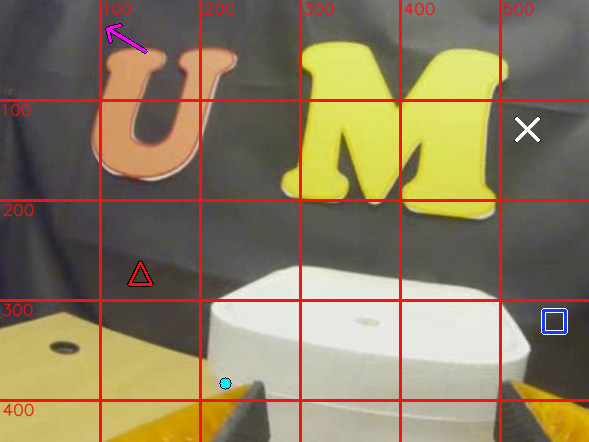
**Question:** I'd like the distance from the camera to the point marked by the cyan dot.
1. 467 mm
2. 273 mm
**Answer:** 2.

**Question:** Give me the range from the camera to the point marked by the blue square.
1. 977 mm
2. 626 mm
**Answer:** 2.

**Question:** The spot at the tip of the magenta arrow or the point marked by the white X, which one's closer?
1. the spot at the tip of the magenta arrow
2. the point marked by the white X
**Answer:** 2.

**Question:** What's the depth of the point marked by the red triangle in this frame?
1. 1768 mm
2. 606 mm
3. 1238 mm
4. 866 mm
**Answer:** 4.

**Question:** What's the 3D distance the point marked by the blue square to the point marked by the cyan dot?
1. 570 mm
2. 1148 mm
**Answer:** 1.

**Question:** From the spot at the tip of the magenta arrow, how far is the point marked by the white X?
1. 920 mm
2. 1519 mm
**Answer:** 1.

